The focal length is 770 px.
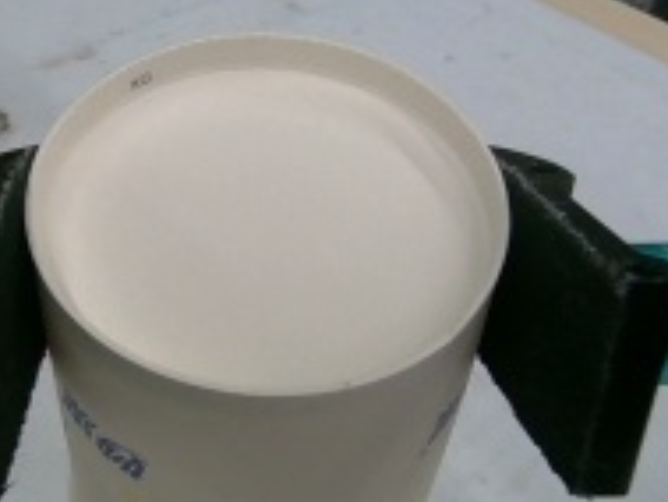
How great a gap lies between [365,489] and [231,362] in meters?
0.025

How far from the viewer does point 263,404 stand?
2.93 inches

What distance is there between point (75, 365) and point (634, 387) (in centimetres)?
5.8

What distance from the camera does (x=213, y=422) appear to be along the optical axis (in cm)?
7.7

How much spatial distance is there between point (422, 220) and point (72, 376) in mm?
44

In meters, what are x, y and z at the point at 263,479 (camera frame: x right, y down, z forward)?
(-0.008, 0.025, 0.083)

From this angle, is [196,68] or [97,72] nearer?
[196,68]

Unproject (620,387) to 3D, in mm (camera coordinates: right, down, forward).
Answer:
(28, 13, 82)

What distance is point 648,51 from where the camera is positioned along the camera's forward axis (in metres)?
0.482

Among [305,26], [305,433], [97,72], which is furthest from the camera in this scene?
[305,26]

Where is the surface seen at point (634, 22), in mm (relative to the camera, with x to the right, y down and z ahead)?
(180, -140, 510)

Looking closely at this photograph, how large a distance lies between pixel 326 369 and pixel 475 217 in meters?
0.027

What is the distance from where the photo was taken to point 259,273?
3.37 inches

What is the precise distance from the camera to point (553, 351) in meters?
0.089

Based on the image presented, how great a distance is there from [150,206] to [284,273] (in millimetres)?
18

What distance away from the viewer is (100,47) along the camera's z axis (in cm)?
45.7

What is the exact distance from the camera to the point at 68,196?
0.290ft

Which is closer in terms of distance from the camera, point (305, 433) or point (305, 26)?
point (305, 433)

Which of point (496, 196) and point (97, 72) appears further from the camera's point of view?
point (97, 72)

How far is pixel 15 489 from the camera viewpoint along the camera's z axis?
0.257 meters

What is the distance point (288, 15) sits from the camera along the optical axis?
492 mm

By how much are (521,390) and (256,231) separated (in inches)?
1.45

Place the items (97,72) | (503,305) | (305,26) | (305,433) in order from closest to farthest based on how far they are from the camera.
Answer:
(305,433)
(503,305)
(97,72)
(305,26)
